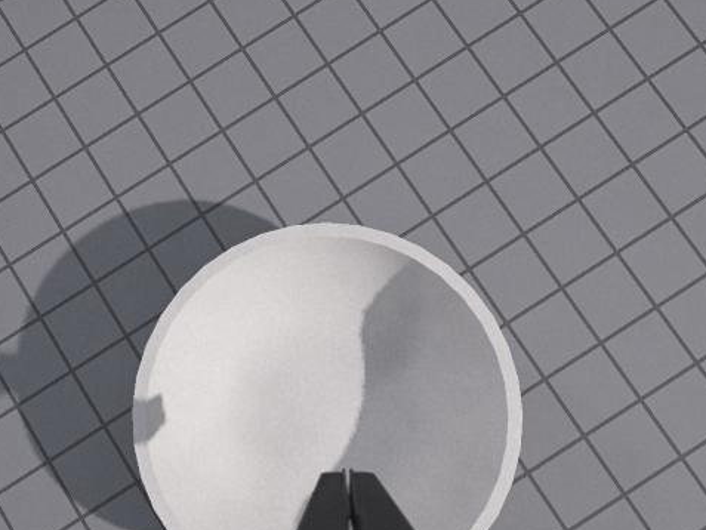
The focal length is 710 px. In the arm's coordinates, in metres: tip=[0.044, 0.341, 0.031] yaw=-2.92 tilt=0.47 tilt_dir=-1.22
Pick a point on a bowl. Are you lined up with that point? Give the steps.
Bowl: pixel (323, 394)
Spot straight below the gripper: (344, 468)
Gap right in the image ≈ -0.005 m
Gap up in the image ≈ 0.019 m
Image right, in the arm's axes = (cos(yaw), sin(yaw)) = (cos(-2.92), sin(-2.92)) = (-0.976, -0.220)
Image up, in the arm's axes = (-sin(yaw), cos(yaw)) = (0.220, -0.976)
Move = gap right × image right + gap up × image up = -0.005 × (-0.976, -0.220) + 0.019 × (0.220, -0.976) = (0.009, -0.017) m
New position = tip + move = (0.044, 0.341) + (0.009, -0.017) = (0.053, 0.324) m
Distance to move = √(0.009² + (-0.017)²) = 0.019 m
Lined up (within 0.02 m)? 0.019 < 0.02, so yes
